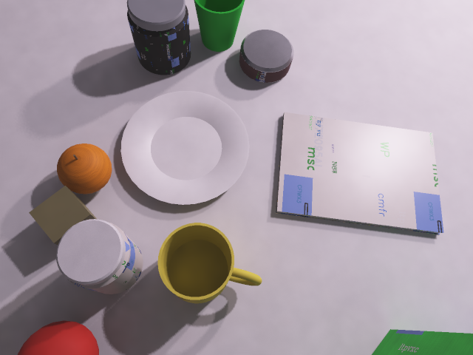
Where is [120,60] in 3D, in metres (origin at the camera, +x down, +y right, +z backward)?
(-0.189, -0.186, -0.567)

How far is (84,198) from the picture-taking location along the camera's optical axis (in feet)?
1.568

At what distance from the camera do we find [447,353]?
31.3 cm

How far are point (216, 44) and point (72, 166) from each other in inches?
11.72

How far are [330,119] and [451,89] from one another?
0.761 ft

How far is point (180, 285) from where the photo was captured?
1.448 feet

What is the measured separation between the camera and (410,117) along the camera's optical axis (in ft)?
1.865

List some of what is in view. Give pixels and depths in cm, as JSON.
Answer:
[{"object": "plate", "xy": [185, 147], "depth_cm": 51.3}, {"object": "jar", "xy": [160, 34], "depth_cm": 48.0}]

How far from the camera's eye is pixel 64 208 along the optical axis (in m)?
0.420

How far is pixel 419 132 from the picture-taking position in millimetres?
546

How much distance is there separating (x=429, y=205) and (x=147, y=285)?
403mm

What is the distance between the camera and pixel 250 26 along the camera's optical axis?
614 millimetres

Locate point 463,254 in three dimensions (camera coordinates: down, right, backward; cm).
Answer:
(10.6, 31.6, -48.9)

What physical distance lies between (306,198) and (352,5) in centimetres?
40.1

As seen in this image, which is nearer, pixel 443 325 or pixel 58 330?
pixel 58 330

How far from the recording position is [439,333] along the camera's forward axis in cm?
34.7

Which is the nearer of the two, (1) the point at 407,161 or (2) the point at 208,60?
(1) the point at 407,161

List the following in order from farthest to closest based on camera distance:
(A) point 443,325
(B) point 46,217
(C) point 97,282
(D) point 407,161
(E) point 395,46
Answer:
(E) point 395,46, (D) point 407,161, (A) point 443,325, (B) point 46,217, (C) point 97,282
